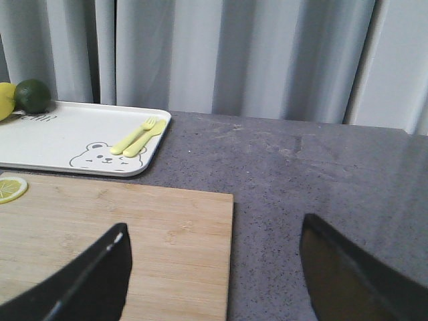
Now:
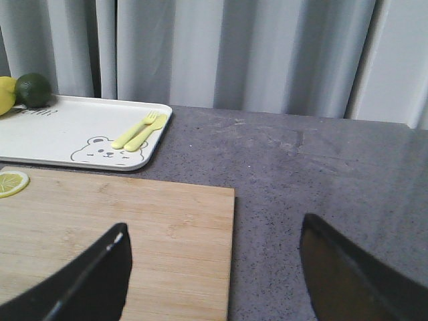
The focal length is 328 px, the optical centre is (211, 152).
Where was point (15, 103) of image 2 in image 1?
[14, 109]
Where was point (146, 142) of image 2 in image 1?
[144, 147]
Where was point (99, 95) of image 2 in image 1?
[98, 101]
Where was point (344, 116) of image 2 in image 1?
[343, 122]
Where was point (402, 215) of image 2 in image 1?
[400, 220]
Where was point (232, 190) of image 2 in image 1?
[231, 195]
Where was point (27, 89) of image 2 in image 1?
[26, 95]
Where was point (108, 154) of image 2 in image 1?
[106, 160]
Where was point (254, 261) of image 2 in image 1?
[253, 267]
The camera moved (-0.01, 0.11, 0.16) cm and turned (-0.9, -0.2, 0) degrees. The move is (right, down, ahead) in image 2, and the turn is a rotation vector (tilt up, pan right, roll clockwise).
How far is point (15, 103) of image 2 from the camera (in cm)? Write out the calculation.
Match in image 1: (14, 109)
Lens distortion: small
Corrected for the turn = (14, 109) rotated by (0.9, 0.2, 0) degrees = (15, 104)
Shift in y = 104 - 103 = 1 px, too small to triangulate
Depth: about 66.9 cm
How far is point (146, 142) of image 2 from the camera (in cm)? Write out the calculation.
Match in image 1: (144, 147)
Lens distortion: small
Corrected for the turn = (144, 147) rotated by (0.9, 0.2, 0) degrees = (145, 142)
Shift in x = 145 - 146 = -1 px, too small to triangulate
Depth: about 58.1 cm
